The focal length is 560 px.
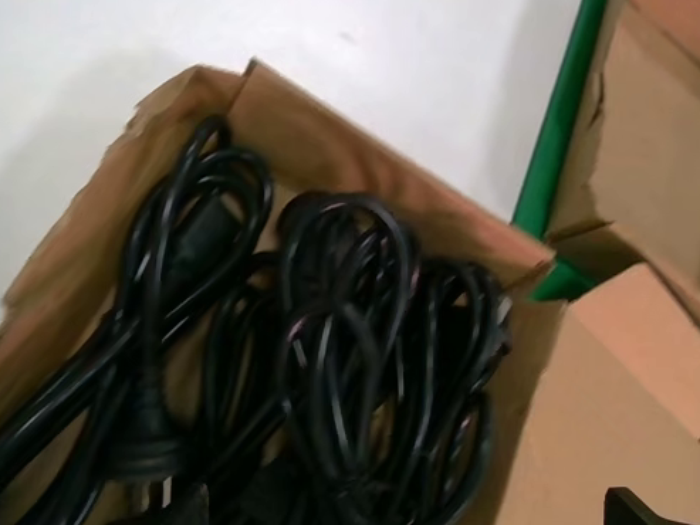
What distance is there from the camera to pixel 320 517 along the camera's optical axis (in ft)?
0.681

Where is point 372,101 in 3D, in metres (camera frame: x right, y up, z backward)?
(0.013, 0.093, -0.320)

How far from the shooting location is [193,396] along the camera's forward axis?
0.247 metres

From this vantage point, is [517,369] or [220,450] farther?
[517,369]

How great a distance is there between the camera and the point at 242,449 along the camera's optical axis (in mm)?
230

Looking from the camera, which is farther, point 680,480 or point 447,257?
point 680,480

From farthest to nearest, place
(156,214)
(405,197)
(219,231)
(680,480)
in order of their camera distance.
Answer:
(680,480), (405,197), (219,231), (156,214)

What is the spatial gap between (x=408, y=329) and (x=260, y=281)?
0.074 metres

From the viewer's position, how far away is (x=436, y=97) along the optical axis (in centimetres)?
34.0

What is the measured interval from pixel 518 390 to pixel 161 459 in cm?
17.0

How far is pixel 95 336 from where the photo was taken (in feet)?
0.709

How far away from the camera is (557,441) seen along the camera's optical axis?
0.913 feet

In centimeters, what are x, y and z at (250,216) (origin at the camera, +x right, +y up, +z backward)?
(-4.5, 2.1, -25.8)

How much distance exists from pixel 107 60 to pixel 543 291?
272 millimetres

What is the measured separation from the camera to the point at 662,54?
434mm

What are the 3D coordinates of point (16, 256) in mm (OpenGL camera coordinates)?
(-137, 3, -233)

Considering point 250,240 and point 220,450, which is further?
point 250,240

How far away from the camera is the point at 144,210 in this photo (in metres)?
0.233

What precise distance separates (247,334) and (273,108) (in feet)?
0.330

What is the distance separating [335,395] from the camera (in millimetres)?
209

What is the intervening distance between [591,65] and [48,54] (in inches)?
12.96

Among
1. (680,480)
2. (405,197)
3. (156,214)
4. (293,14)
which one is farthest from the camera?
(680,480)

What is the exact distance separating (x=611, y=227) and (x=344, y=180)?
0.495 feet
